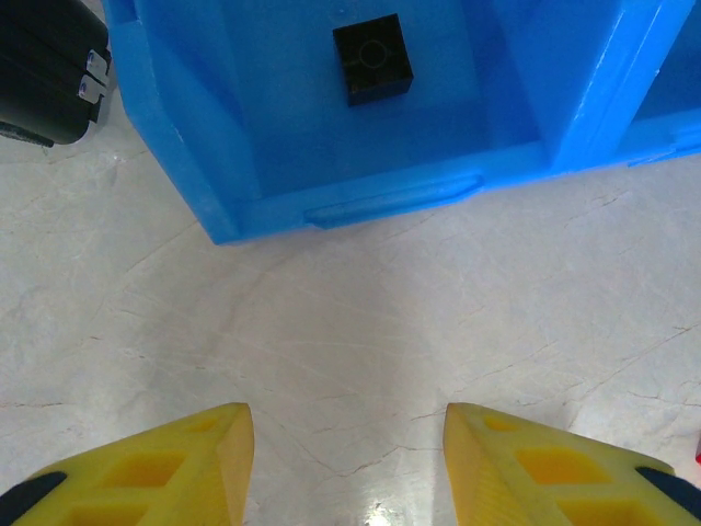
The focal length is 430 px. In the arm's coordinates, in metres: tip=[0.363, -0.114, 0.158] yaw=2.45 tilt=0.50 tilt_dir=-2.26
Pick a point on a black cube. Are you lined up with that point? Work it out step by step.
Black cube: pixel (370, 46)
Going straight down, the gripper lands at: (345, 342)
Offset right in the picture ≈ 0.013 m
Offset up in the picture ≈ 0.144 m
Picture right, in the arm's axes = (cos(yaw), sin(yaw)) = (cos(2.45), sin(2.45)) = (-0.770, 0.638)
Picture up, in the arm's axes = (-sin(yaw), cos(yaw)) = (-0.638, -0.770)
Move = offset right × picture right + offset up × picture up = 0.013 × (-0.770, 0.638) + 0.144 × (-0.638, -0.770) = (-0.102, -0.103) m
Target = tip + move = (0.363, -0.114) + (-0.102, -0.103) = (0.261, -0.217) m
Distance to move = √((-0.102)² + (-0.103)²) = 0.145 m
Lined up (within 0.02 m)? 0.145 ≥ 0.02, so no
